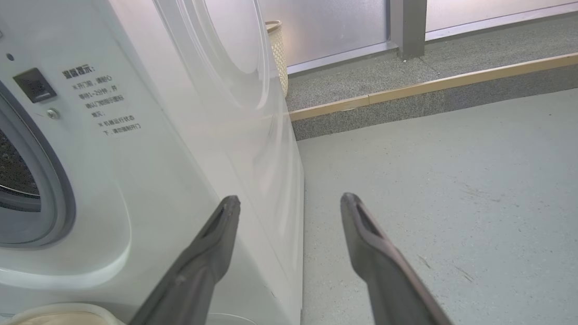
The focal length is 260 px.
**Question:** How far from the camera would you say the washing machine at pixel (129, 187) is (cm)? Roughly is fine. Leave out the unit.
**Answer:** 22

**Question:** How far do you reckon the washing machine at pixel (129, 187) is from the spot at pixel (301, 117) (cm)? Roughly is fine. Leave out the unit.
**Answer:** 74

**Question:** what is distance of the spot at pixel (364, 88) to the camera
(Unit: cm) Roughly is fine. Leave out the unit.
**Answer:** 91

**Question:** How far away from the viewer does the spot at pixel (483, 40) sit (cm)? Roughly is fine. Leave out the unit.
**Answer:** 96

